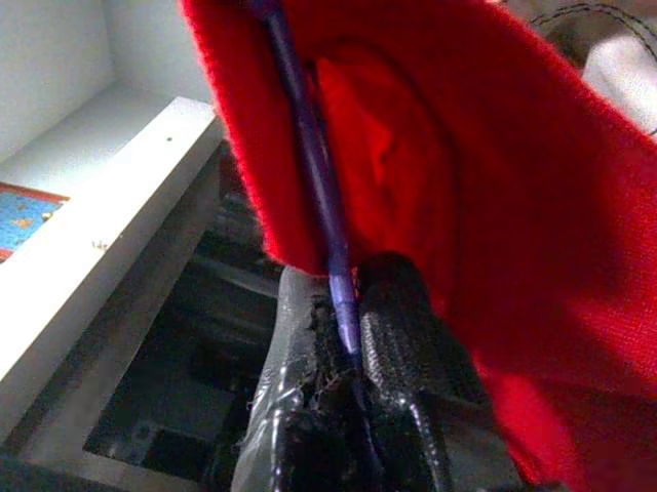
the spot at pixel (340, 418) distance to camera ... 6 cm.
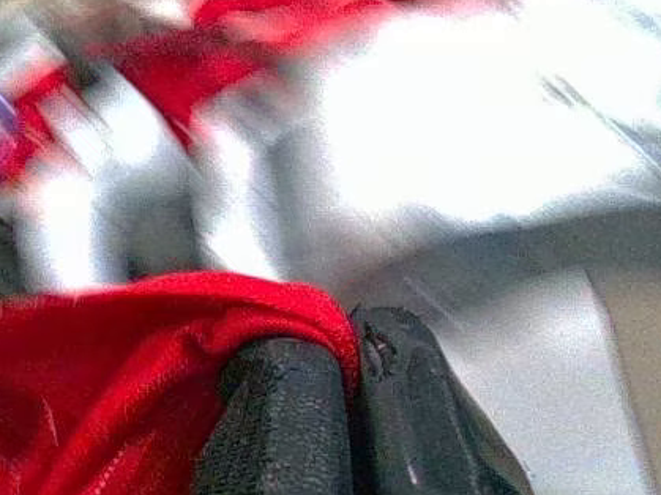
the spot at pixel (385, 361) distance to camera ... 8 cm.
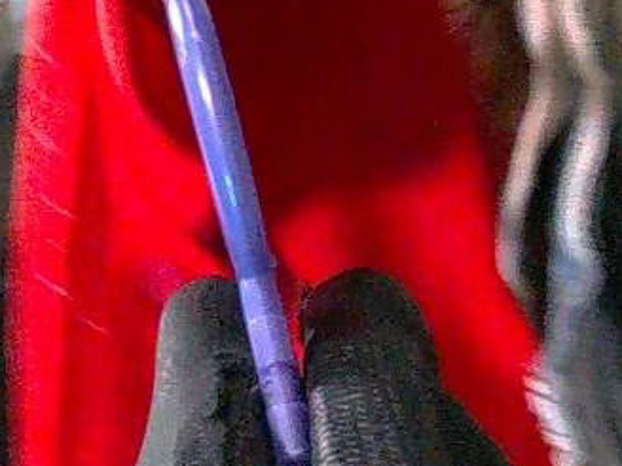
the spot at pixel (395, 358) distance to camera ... 7 cm.
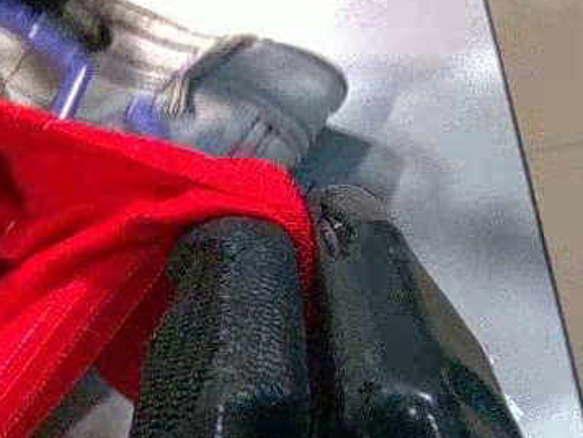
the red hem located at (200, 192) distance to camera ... 9 cm.
